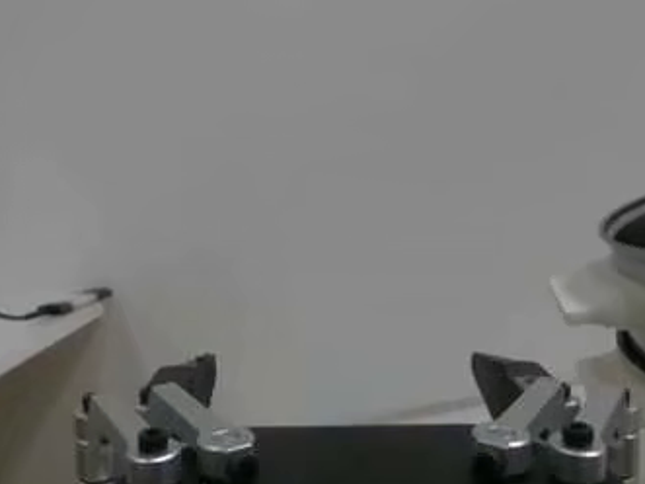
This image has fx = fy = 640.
Depth of the spot at pixel (519, 170) from the viewer?
(A) 26.7 inches
(B) 15.8 inches
(C) 45.1 inches
-> (A)
What's the depth of the spot at pixel (112, 328) in this frame?
(A) 66.7 inches
(B) 99.8 inches
(C) 44.6 inches
(D) 29.9 inches
-> (D)
How far would I have to move to get from the spot at pixel (519, 170) to the spot at pixel (112, 328) in a straight line?
(A) 32.1 inches
(B) 19.6 inches
(C) 11.9 inches
-> (B)
what's the real distance the spot at pixel (326, 32) to the spot at pixel (100, 61)
(A) 16.0 inches
(B) 4.2 inches
(C) 10.2 inches
(D) 6.5 inches
-> (C)
If I drew a straight line from the spot at pixel (427, 241) to the spot at pixel (84, 264), how long would it be?
(A) 30.8 inches
(B) 60.4 inches
(C) 15.7 inches
(D) 118.6 inches
-> (C)
Depth reading at the spot at pixel (51, 118)?
(A) 28.7 inches
(B) 58.8 inches
-> (A)
Give me the depth of the spot at pixel (100, 61).
(A) 28.1 inches
(B) 18.0 inches
-> (A)
Where along the depth axis is the spot at pixel (84, 264), counting from the camera?
(A) 29.5 inches
(B) 59.5 inches
-> (A)
